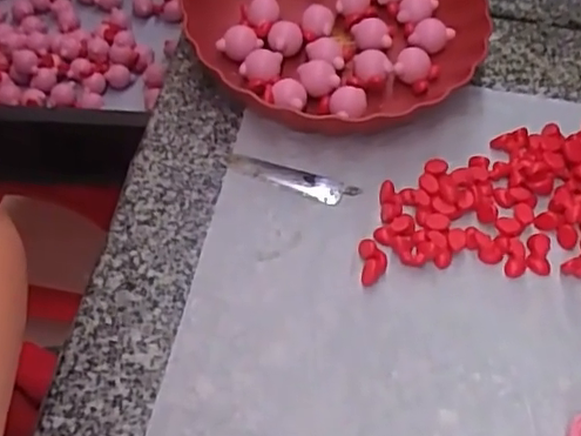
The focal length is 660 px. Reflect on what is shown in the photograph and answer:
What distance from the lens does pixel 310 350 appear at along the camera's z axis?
0.411 metres

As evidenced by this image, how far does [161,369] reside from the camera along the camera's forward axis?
405 mm

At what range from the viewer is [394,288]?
1.448 ft

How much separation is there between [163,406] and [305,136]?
0.226 m

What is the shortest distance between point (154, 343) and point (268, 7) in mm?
300

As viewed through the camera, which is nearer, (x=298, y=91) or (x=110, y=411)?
(x=110, y=411)

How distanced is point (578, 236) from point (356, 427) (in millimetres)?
211

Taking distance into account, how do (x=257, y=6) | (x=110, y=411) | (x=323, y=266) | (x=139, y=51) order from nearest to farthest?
(x=110, y=411)
(x=323, y=266)
(x=257, y=6)
(x=139, y=51)

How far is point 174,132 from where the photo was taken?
503mm

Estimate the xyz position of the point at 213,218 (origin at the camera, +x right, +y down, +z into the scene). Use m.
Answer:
(-0.055, 0.000, 0.465)

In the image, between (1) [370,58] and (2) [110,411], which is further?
(1) [370,58]

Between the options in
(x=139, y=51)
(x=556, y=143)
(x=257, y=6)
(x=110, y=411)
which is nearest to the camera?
(x=110, y=411)

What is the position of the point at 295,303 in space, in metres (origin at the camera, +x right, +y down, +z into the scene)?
(0.003, 0.055, 0.430)

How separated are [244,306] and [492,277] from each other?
0.171 meters

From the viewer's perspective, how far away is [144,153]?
0.492 m

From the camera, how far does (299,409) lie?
39.2cm

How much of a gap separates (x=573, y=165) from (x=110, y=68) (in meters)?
0.584

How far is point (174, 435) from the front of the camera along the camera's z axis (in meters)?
0.383

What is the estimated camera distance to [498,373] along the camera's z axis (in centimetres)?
41.1

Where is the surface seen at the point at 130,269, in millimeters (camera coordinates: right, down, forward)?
(-106, 34, 440)

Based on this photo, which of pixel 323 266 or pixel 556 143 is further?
pixel 556 143

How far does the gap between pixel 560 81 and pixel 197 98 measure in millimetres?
310

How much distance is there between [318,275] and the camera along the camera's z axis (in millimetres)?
442
